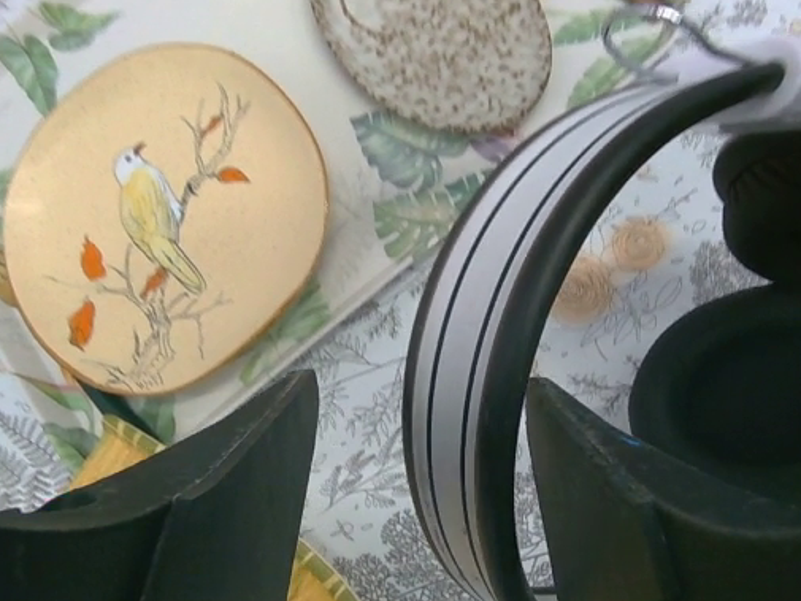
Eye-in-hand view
Operator: Gripper tips nearest to the headphones or the bird-painted plate at (168, 203)? Answer in a sentence.
Robot: Of the headphones and the bird-painted plate at (168, 203), the manipulator's fingertips sit nearer to the headphones.
